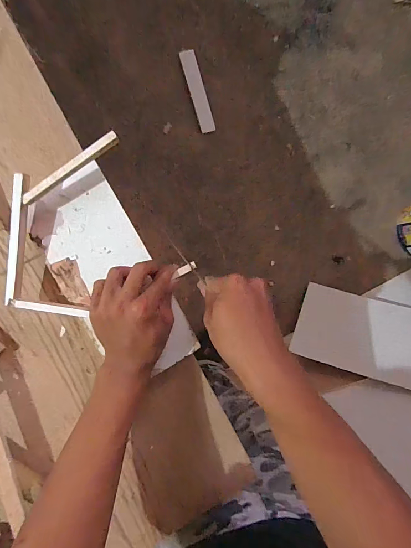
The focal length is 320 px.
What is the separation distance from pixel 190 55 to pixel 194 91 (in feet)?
0.387

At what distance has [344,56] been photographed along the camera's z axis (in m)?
1.236

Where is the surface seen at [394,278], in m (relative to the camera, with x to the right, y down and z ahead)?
(0.788, 0.017, 1.340)

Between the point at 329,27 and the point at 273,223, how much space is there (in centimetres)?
82.6

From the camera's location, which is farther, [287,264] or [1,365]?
[287,264]

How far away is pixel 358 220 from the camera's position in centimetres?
133.8

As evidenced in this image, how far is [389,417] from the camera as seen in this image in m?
1.023

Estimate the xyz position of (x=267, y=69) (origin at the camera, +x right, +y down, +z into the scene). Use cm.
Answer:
(23.7, -78.5, 123.0)

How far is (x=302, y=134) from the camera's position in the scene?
49.92 inches

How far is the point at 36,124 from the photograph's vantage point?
415mm

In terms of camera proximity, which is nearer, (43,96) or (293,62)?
(43,96)

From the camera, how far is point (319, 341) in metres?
1.163

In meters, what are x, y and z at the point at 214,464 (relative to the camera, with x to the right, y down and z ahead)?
(0.013, 0.276, 0.464)

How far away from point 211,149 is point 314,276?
0.643 meters

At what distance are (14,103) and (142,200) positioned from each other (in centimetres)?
78.1

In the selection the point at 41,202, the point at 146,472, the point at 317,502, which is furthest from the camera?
the point at 146,472

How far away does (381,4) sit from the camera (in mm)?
1262

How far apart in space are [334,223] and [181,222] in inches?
24.36

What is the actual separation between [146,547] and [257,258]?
0.995 metres

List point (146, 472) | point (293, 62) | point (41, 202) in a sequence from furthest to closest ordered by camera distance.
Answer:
point (293, 62), point (146, 472), point (41, 202)

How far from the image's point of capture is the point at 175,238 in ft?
4.059

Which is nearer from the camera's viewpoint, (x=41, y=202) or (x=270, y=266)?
(x=41, y=202)

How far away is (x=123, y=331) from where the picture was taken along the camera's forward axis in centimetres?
36.0
